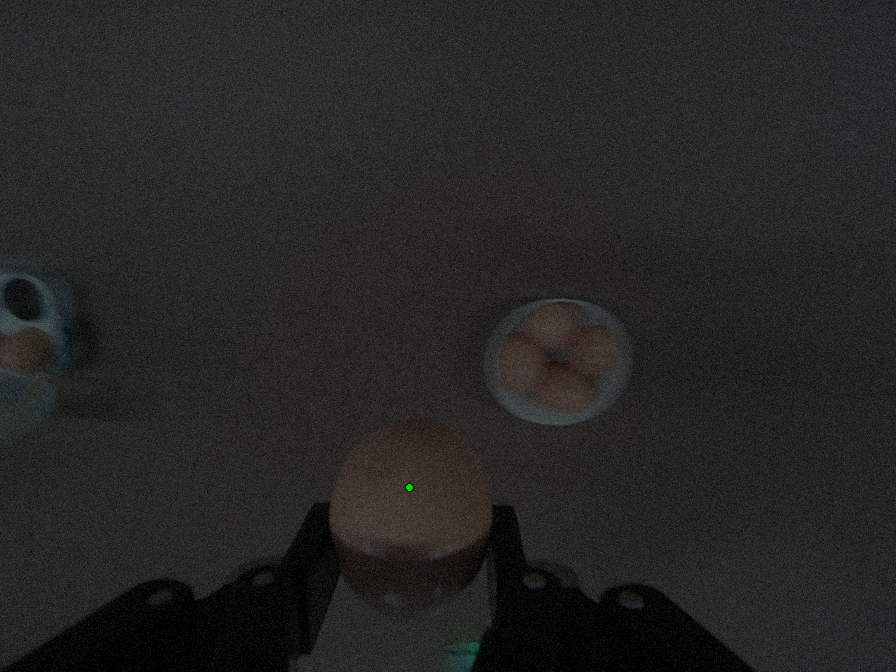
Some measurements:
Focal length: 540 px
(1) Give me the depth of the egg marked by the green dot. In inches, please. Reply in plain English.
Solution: Roughly 5 in.
